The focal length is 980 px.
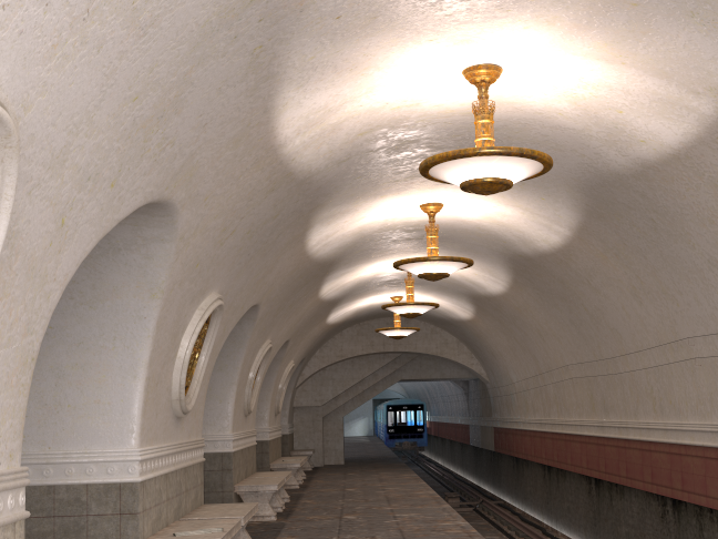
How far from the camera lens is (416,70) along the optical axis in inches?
288

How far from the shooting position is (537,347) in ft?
60.4

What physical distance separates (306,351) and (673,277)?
14095mm

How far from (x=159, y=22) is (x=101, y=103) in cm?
45

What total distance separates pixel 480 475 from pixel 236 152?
83.2 feet

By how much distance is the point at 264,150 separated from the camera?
742 centimetres

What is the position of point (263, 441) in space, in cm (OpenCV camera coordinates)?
(-190, 343, 1955)

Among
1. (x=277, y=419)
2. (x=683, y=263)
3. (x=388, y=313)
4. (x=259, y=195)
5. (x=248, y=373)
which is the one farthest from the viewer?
(x=388, y=313)

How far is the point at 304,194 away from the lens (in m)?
9.54

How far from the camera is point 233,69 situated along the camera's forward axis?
18.6 ft

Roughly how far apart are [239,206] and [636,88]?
10.8 ft

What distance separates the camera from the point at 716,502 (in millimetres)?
10301

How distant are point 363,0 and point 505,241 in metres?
8.24

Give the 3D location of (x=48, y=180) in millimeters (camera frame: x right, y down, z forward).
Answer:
(-1391, -396, 4549)

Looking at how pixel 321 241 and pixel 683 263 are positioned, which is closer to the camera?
pixel 683 263

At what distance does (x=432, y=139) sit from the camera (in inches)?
366

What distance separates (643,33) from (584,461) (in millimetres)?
11162

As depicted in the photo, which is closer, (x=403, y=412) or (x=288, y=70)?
(x=288, y=70)

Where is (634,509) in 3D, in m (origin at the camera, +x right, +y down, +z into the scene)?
(3.96, 3.45, 13.74)

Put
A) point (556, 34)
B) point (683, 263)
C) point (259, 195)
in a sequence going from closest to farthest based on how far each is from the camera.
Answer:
point (556, 34) < point (259, 195) < point (683, 263)

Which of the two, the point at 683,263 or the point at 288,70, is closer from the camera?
the point at 288,70

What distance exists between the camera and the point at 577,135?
8.72 m

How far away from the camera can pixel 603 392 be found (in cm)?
1483
